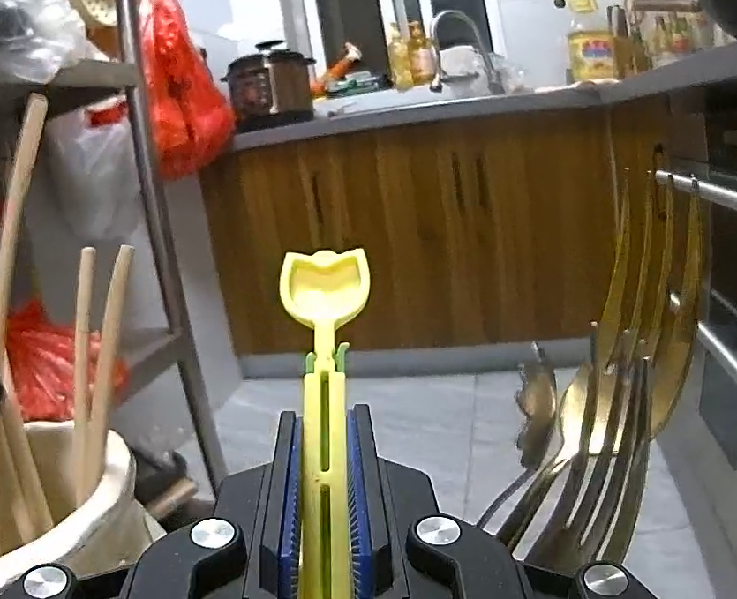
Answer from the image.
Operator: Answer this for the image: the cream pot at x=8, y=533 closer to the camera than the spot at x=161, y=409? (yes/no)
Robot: Yes
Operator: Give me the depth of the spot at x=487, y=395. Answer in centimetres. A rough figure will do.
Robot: 148 centimetres
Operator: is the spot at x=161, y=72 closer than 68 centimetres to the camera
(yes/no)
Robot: No
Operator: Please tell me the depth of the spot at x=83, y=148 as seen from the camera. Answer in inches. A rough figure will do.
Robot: 33 inches
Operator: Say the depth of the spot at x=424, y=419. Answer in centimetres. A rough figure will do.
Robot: 141 centimetres
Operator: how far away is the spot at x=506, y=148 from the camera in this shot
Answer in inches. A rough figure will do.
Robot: 55 inches
